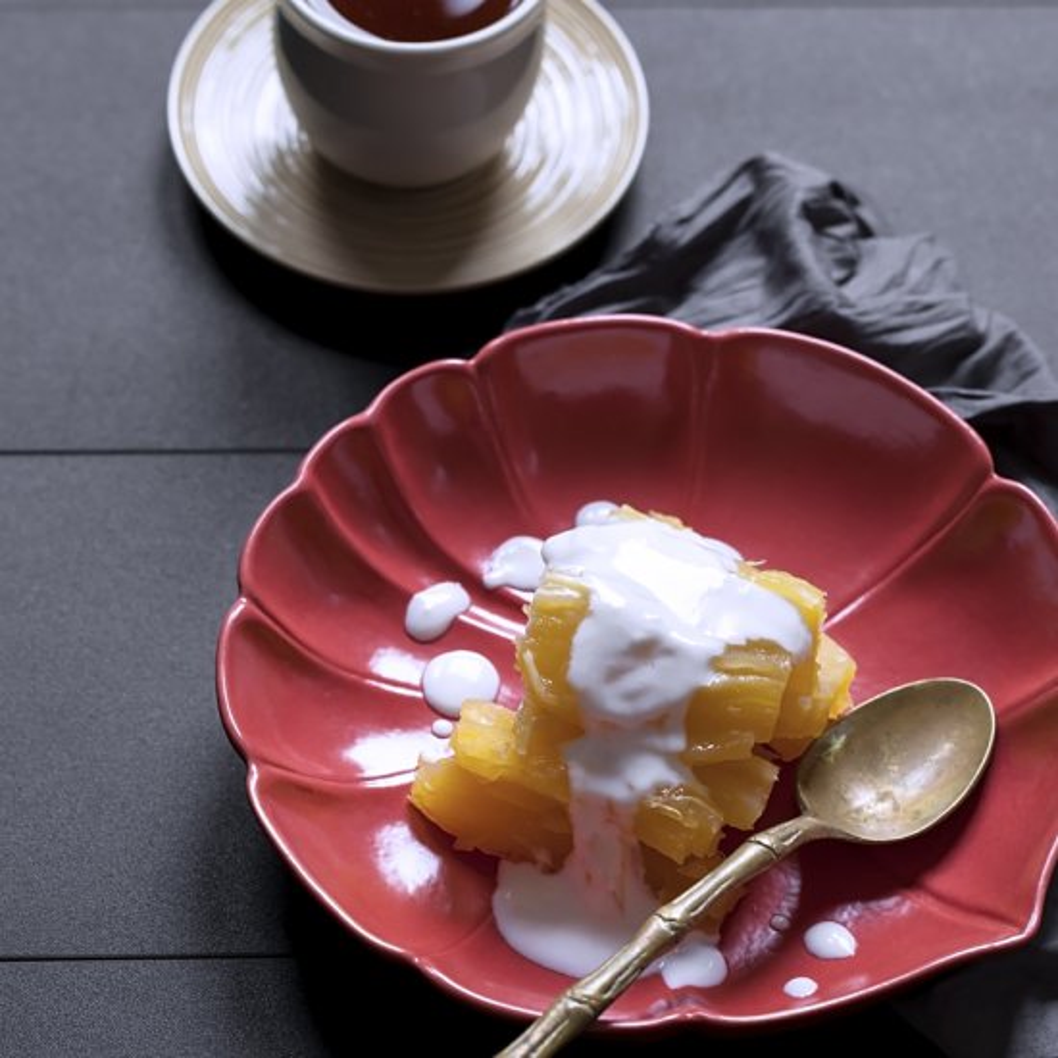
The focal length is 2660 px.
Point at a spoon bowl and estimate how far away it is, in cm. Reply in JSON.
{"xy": [899, 760], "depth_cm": 56.6}
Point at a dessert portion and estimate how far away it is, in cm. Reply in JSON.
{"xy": [633, 731], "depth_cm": 53.9}
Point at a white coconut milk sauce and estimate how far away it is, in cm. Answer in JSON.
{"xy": [631, 718], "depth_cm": 53.7}
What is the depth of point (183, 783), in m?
0.59
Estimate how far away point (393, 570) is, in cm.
60.4
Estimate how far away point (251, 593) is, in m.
0.57
